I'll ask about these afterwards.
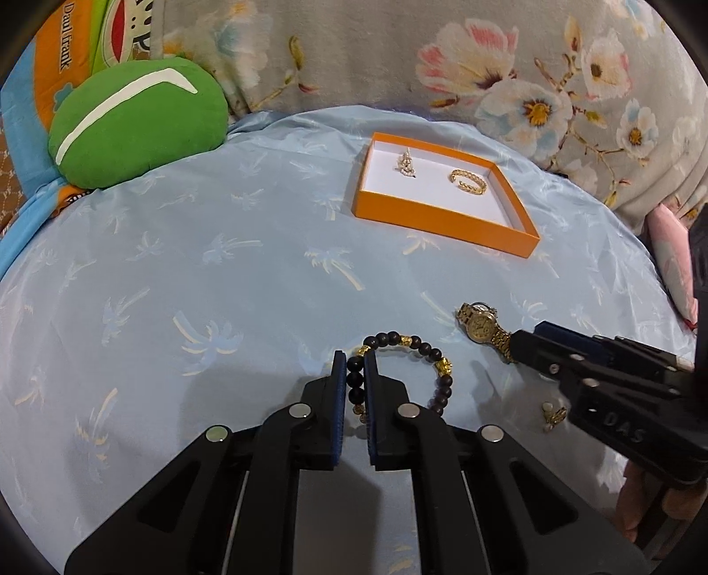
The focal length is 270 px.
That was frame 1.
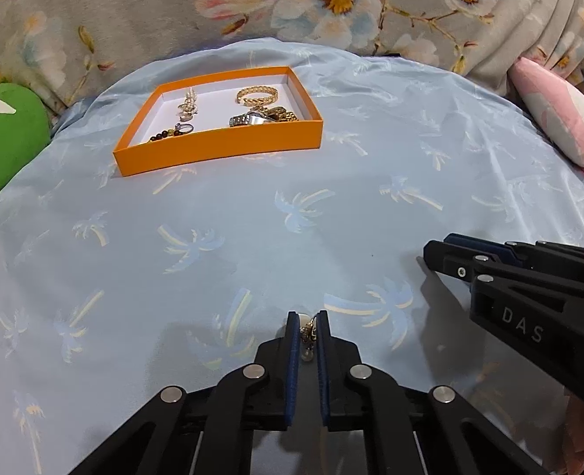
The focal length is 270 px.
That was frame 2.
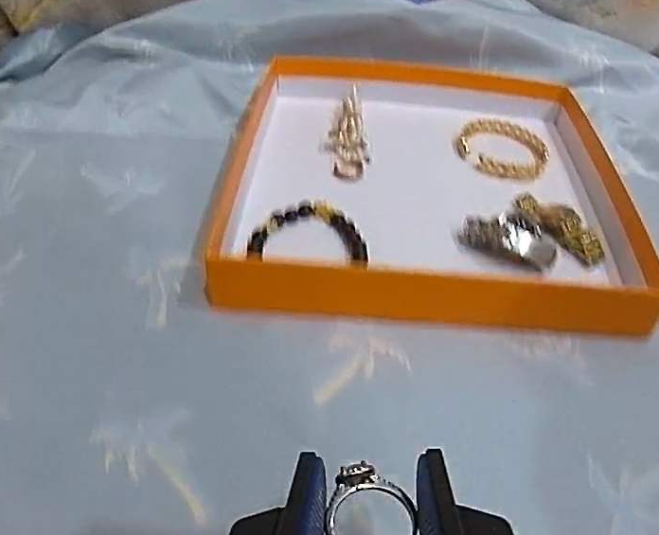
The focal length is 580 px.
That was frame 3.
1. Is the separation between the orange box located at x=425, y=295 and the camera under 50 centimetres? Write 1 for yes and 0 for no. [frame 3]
1
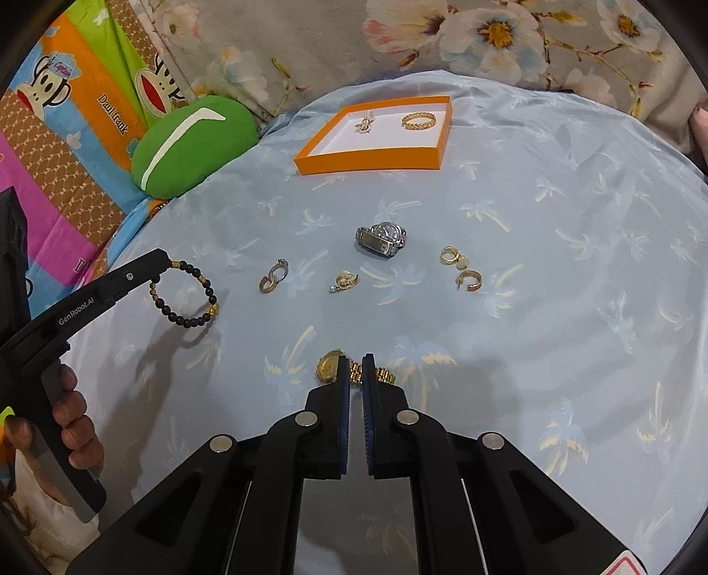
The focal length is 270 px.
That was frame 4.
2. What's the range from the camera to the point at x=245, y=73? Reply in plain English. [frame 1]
Around 36.3 centimetres.
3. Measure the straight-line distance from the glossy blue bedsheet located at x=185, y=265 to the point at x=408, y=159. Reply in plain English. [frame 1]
Approximately 32.4 centimetres.
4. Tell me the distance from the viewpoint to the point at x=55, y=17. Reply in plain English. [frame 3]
Close to 44.6 centimetres.
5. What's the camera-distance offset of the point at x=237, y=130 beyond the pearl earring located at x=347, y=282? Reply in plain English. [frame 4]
32.2 centimetres behind.
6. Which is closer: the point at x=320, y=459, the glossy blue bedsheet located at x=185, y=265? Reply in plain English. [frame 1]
The point at x=320, y=459, by the look of it.
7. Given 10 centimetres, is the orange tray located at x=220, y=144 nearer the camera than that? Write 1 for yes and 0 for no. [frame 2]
0
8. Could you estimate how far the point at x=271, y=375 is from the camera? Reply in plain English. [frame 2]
About 7.8 centimetres from the camera.
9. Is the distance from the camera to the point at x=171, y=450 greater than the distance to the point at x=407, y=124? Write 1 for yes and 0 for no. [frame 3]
0
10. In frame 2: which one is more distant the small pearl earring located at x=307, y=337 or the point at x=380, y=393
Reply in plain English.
The small pearl earring located at x=307, y=337 lies farther out.
